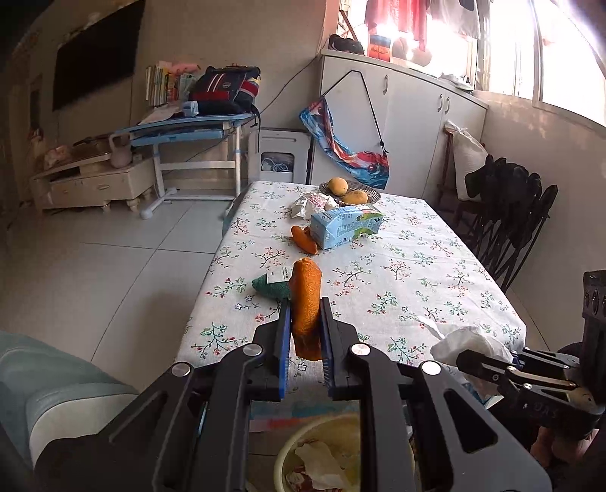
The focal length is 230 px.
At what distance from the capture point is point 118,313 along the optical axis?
661mm

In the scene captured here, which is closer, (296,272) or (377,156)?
(296,272)

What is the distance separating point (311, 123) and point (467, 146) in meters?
1.00

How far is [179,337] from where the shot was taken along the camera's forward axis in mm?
651

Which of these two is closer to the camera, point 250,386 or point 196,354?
point 250,386

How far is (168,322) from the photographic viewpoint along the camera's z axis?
69.1 centimetres

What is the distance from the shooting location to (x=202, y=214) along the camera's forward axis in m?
1.32

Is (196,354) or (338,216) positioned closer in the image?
(196,354)

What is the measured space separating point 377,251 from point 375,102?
1.15m

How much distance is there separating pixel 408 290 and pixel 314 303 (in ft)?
0.82

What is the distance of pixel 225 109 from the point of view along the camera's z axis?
0.94 meters

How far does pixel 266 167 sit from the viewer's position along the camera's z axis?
135.6 cm

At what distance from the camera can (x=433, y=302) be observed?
11.47 inches

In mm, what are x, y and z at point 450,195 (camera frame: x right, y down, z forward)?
(959, -328, 1273)

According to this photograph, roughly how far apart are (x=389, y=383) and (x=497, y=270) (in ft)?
4.72

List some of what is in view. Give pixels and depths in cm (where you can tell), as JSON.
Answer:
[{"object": "crumpled white wrapper", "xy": [312, 204], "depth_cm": 45.5}, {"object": "yellowish bin", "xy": [291, 454]}, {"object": "orange peel", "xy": [306, 302], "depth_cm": 11.0}, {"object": "blue desk", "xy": [189, 128], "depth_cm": 98.7}, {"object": "teal seat", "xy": [45, 382]}]

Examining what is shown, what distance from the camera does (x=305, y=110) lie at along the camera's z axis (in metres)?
1.12

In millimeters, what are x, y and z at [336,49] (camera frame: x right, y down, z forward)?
(225, -1302, 1125)
